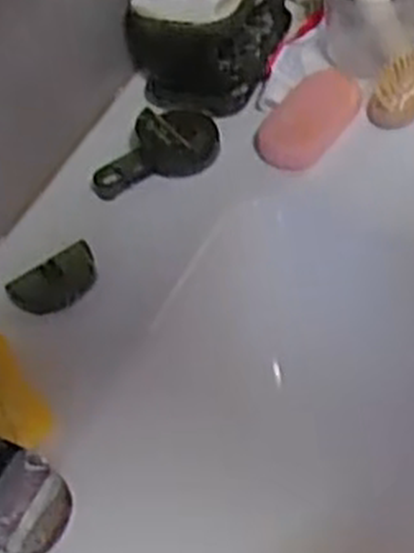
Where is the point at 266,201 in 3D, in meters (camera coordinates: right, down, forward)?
(0.041, -0.051, 0.634)

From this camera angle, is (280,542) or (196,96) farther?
(196,96)

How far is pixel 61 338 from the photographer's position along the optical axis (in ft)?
1.922

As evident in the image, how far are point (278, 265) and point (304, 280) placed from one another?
20 millimetres

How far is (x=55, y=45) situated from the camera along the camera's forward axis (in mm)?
687

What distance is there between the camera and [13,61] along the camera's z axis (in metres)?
0.674

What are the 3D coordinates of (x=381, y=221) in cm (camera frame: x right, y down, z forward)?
(12.0, -3.8, 62.5)

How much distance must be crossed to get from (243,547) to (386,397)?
0.130 m

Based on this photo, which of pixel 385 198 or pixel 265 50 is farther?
pixel 265 50

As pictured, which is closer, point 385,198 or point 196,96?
point 385,198

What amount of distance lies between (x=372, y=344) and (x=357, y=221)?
0.087 m

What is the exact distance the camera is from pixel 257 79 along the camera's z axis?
2.270ft

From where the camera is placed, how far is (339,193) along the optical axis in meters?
0.632

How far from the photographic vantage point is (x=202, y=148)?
65.0 centimetres

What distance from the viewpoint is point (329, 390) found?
59.3 centimetres

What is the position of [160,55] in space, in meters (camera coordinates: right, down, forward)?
(-0.033, -0.161, 0.684)

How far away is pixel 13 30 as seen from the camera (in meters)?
0.674

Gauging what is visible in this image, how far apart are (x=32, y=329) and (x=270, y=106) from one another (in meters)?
0.238

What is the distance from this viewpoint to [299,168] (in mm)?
646

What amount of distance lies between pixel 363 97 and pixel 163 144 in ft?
0.485

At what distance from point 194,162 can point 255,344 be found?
139 mm
